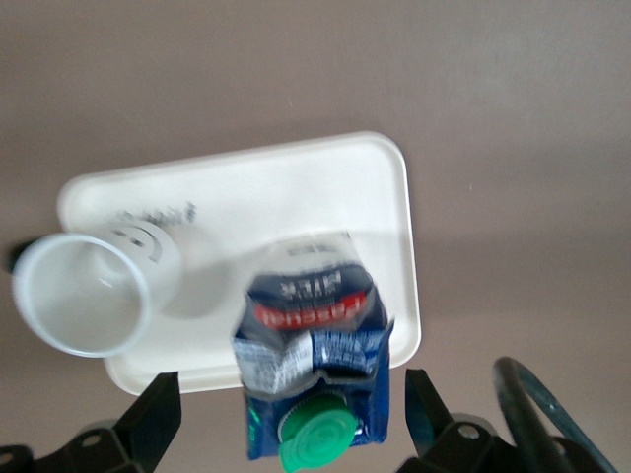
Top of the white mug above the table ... 11.0 centimetres
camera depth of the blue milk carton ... 16.9 centimetres
